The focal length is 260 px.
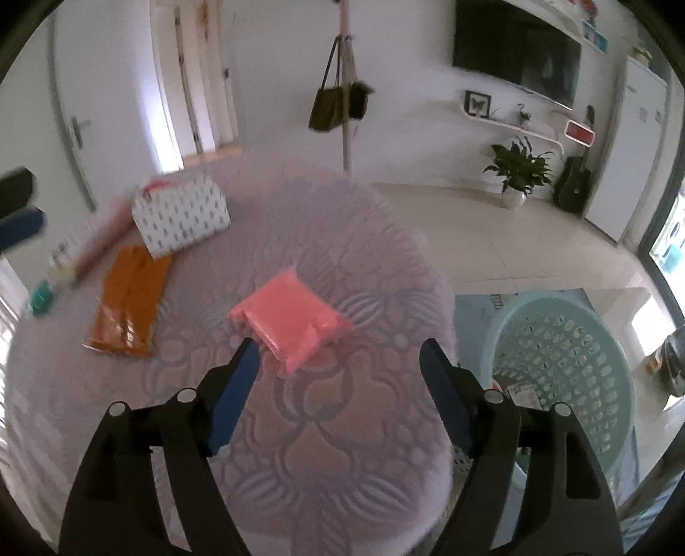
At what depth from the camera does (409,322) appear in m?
0.159

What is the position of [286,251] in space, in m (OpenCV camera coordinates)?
(-0.044, -0.021, 0.205)

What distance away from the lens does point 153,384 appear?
131mm

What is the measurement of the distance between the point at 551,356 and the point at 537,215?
5.970ft

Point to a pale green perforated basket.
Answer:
(565, 368)

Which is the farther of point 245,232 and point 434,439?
point 245,232

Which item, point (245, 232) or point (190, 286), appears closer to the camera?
point (190, 286)

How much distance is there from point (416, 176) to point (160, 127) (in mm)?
2075

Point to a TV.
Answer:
(513, 47)

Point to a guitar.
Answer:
(571, 184)

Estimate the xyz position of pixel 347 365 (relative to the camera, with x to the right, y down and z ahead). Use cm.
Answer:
(0.3, 4.9, 14.2)

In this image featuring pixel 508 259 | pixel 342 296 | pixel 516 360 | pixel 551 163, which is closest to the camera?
pixel 342 296

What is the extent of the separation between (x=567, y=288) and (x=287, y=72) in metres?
2.050

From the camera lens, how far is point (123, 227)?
23.2cm

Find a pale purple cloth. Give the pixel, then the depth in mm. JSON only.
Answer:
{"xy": [342, 449], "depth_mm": 111}

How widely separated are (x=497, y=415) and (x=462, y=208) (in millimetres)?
1746

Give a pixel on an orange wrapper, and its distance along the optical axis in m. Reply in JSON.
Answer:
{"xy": [128, 299], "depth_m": 0.161}

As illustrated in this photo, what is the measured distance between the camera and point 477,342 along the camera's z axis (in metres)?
0.505

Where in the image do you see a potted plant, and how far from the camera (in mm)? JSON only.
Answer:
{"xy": [516, 171], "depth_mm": 1375}

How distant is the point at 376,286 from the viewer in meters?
0.178

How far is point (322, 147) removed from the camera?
155.4cm

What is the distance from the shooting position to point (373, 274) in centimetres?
18.6

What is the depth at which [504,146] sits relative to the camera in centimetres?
146.1
